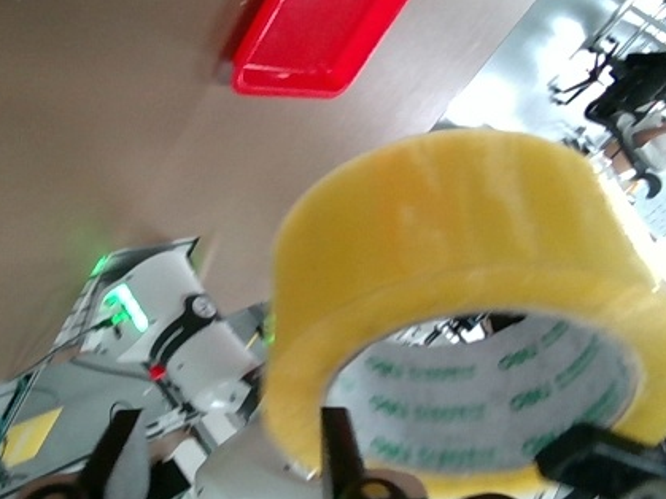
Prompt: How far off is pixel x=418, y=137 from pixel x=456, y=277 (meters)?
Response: approximately 0.064 meters

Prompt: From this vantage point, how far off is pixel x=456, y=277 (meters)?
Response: approximately 0.179 meters

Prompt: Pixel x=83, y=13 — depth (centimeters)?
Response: approximately 53.6 centimeters

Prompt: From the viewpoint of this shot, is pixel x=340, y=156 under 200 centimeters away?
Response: yes

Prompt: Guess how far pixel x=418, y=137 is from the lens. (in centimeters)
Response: approximately 22.1 centimeters

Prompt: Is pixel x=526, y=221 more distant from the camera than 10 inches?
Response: no

